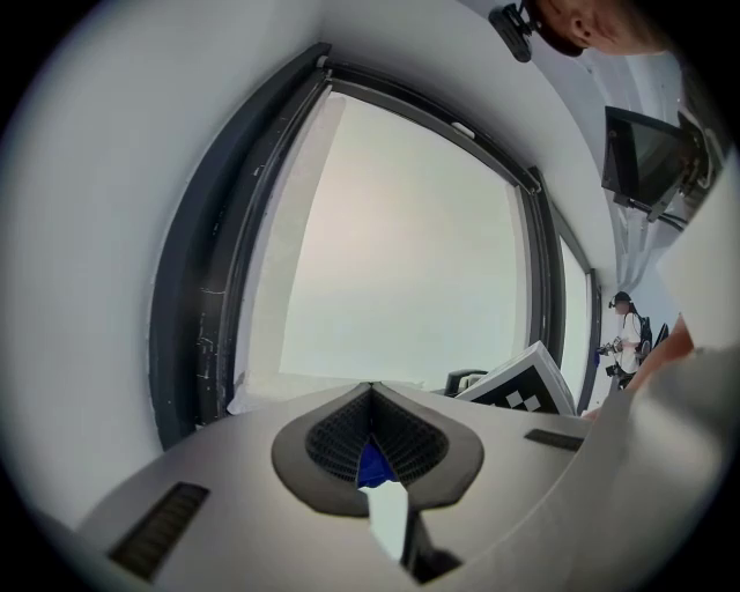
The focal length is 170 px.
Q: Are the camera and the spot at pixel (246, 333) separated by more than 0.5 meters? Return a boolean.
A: False
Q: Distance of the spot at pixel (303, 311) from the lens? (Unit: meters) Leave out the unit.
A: 0.266
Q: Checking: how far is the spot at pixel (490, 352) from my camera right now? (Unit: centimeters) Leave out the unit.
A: 41.4
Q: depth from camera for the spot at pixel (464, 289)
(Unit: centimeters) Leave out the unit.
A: 38.8
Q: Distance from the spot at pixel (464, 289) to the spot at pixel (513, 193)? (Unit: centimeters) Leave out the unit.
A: 57.7
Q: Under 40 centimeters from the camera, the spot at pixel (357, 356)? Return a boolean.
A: True
